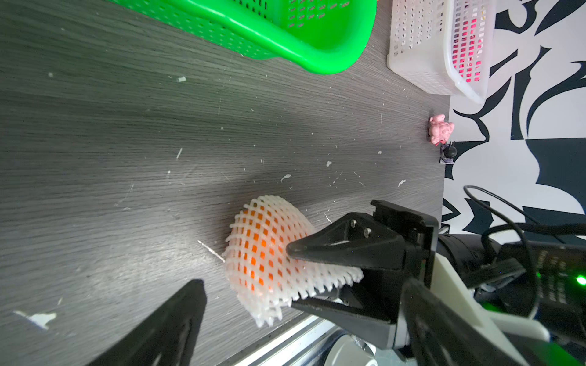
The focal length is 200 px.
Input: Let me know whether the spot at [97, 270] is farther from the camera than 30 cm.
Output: No
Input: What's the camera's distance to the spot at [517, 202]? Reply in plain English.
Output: Along the camera's viewing axis, the spot at [517, 202] is 55.0 cm out.
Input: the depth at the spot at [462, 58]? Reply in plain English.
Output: Relative to the camera, the spot at [462, 58] sits at a depth of 44.7 cm.
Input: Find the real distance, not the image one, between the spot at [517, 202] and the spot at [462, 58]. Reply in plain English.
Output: The 3D distance between the spot at [517, 202] and the spot at [462, 58] comes to 40.1 cm.
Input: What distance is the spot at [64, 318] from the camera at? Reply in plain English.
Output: In camera coordinates, the spot at [64, 318] has a depth of 13.6 cm.
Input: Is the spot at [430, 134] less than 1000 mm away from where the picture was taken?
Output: Yes
